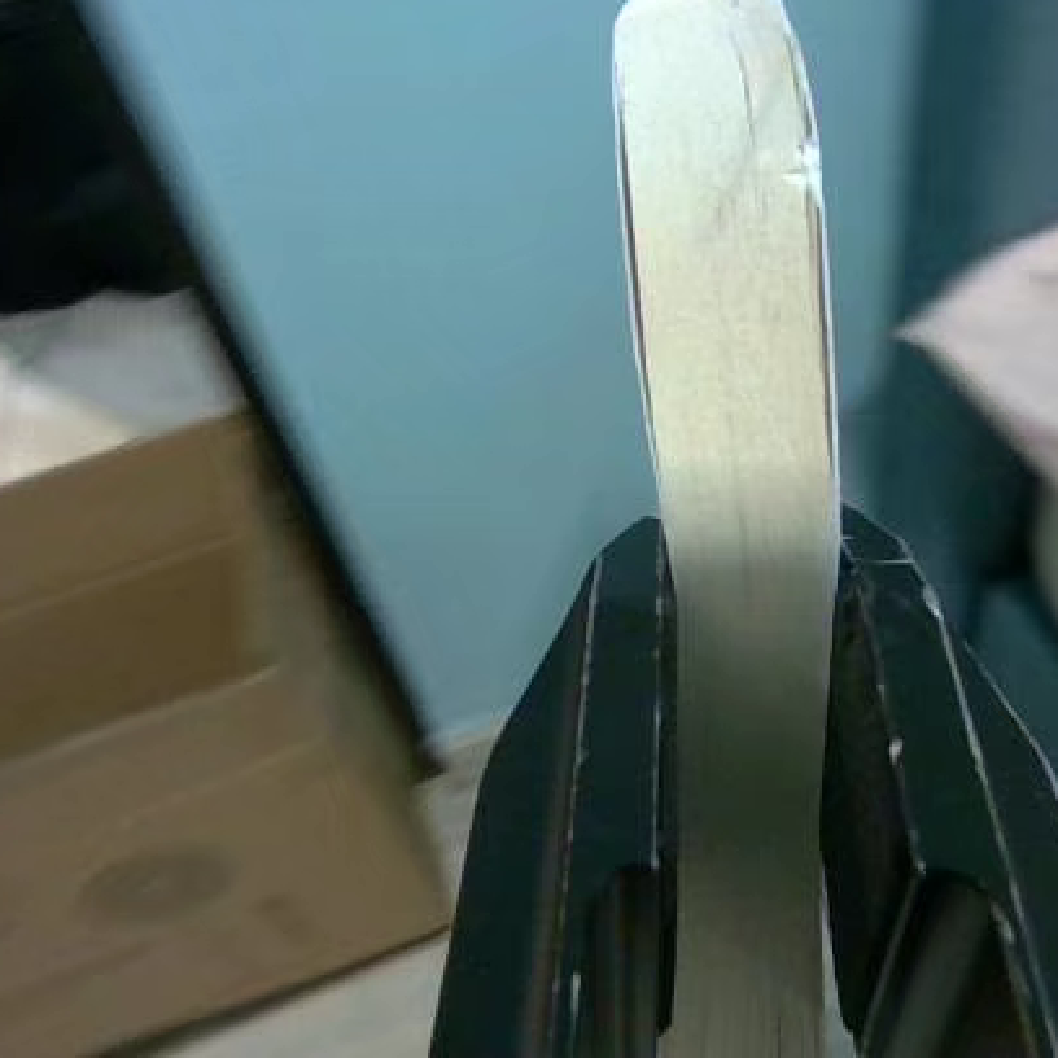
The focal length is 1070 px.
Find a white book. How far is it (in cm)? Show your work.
Position in the image: (722, 177)
Edge pixels: (663, 515), (839, 506)
Apparent size = √((839 − 663)² + (515 − 506)²) = 176 px
True size ≈ 1.4 cm
Distance from the camera = focal length × true size ÷ apparent size = 1070 × 1.4 ÷ 176 = 8.5 cm
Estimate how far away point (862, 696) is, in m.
0.078
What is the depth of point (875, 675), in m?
0.077
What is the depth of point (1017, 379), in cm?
52.3
